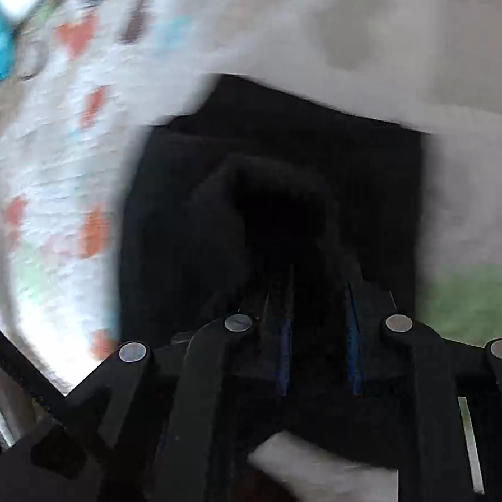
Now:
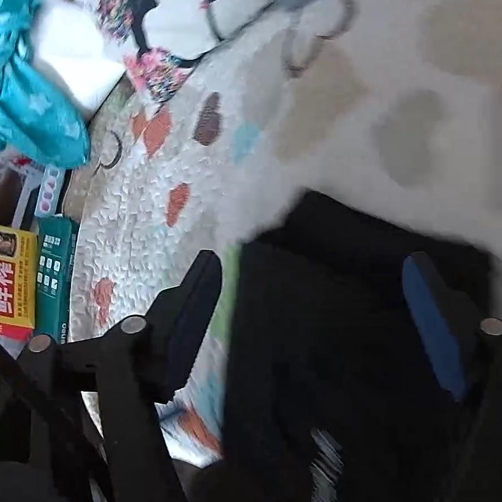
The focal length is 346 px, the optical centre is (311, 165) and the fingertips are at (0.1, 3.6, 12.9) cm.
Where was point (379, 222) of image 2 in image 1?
[306, 103]
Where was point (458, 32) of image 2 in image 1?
out of view
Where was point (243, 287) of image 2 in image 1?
[144, 172]
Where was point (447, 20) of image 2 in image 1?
out of view
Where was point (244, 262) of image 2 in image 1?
[149, 146]
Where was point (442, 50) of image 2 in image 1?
out of view
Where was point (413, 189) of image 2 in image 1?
[348, 72]
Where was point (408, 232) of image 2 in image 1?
[338, 112]
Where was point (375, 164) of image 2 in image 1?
[310, 49]
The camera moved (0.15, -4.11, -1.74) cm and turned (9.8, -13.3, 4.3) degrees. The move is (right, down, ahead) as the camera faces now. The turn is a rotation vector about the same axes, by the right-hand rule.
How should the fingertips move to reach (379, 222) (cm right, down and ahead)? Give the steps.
Match in image 1: (306, 103)
Lens distortion: small
With the camera's turn undone = (306, 103) rotated by (-9.8, 13.3, -4.3) degrees = (385, 160)
Parallax in y = 160 − 222 = -62 px
Pixels from centre = 160 − 165 = -5 px
Depth = (focal length × move down − pixels from centre × move ahead) ÷ parallax = (346 × (-4.11) − (-5) × (-1.74)) ÷ (-62) = (-1422.06 − 8.7) ÷ (-62) = -1430.76 ÷ (-62) = 23.1 cm
Right of the camera = (x − centre x) × depth ÷ focal length = (379 − 311) × 23.1 ÷ 346 = 4.5 cm
Down from the camera = (y − centre y) × depth ÷ focal length = (222 − 165) × 23.1 ÷ 346 = 3.8 cm
Offset = (right, down, depth) − fingertips = (4.5, 3.8, 23.1) − (0.1, 3.6, 12.9) = (4.4, 0.2, 10.2) cm
Would the fingertips close on that exact spot? no
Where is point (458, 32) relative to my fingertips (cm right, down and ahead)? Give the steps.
Match in image 1: out of view, so can't triangulate
Estimated depth ≈ 23.9 cm
Right of the camera ≈ 11.5 cm
Down from the camera ≈ -10.4 cm
Offset = (right, down, depth) − fingertips = (11.5, -10.4, 23.9) − (0.1, 3.6, 12.9) = (11.4, -14.0, 11.0) cm
Would the fingertips close on that exact spot? no
